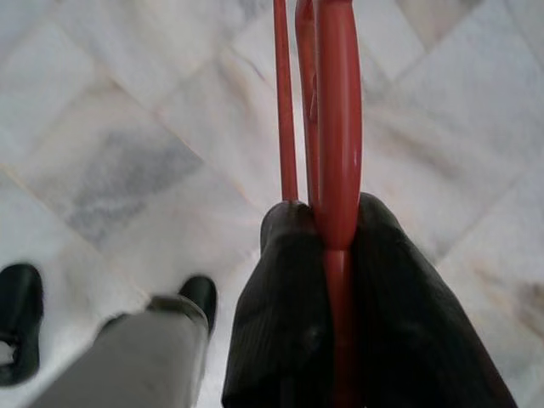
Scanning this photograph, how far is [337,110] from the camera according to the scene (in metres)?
0.068

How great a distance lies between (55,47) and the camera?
2.069ft

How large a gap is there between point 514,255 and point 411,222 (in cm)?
26.2

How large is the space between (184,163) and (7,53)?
1.210ft

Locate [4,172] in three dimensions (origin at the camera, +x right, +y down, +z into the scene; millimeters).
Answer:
(-470, -53, 599)

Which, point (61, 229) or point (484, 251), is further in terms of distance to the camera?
point (484, 251)

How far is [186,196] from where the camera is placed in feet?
2.125

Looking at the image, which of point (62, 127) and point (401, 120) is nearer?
point (62, 127)

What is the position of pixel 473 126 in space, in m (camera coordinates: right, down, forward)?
(0.456, -0.173, 0.776)

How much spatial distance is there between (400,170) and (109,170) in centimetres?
58.1

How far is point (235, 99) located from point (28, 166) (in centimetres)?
39.5

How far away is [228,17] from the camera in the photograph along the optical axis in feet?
2.273

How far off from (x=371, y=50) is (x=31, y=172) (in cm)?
71.3

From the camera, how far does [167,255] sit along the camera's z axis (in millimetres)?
633

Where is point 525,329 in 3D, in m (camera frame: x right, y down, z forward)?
(0.558, 0.280, 0.754)

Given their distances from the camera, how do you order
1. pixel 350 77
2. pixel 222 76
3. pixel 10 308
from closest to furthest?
1. pixel 350 77
2. pixel 10 308
3. pixel 222 76

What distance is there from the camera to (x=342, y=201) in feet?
0.227

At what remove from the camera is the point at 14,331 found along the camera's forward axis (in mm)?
544

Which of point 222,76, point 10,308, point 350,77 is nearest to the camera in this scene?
point 350,77

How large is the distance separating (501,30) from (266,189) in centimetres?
70.8

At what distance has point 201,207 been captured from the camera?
65.1 centimetres

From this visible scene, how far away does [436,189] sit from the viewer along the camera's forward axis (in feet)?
2.430

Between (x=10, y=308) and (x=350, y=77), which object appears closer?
(x=350, y=77)
